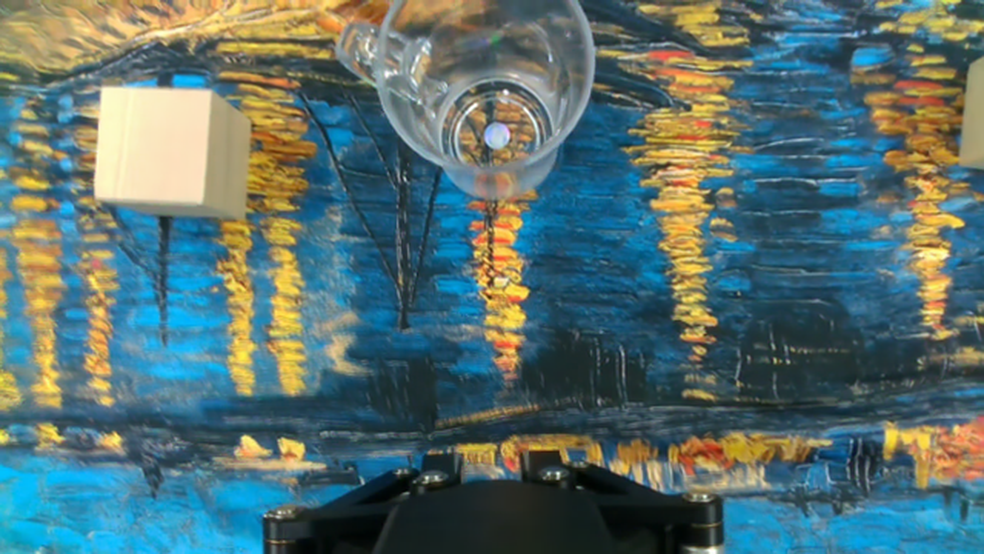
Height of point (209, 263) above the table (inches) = 0.0
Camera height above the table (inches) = 16.2
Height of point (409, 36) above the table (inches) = 3.9
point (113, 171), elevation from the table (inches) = 2.2
